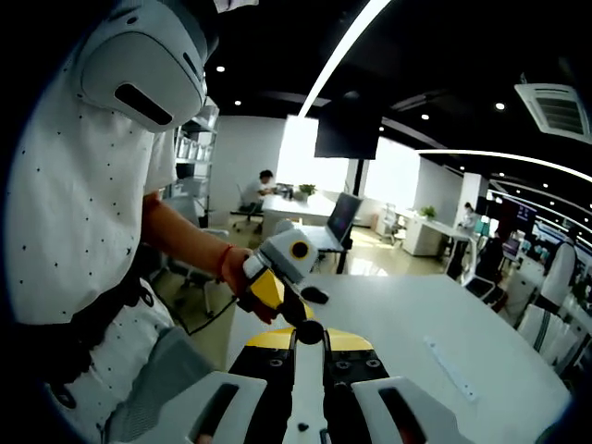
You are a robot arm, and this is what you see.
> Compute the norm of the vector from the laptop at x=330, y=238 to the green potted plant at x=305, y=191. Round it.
~240cm
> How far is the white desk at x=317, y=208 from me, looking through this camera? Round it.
~267cm
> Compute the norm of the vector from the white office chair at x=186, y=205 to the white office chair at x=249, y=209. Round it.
~183cm
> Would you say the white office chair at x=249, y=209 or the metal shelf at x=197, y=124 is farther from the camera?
The white office chair
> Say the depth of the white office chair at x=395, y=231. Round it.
~437cm
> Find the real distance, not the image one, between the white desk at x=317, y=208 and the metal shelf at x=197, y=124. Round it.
~202cm
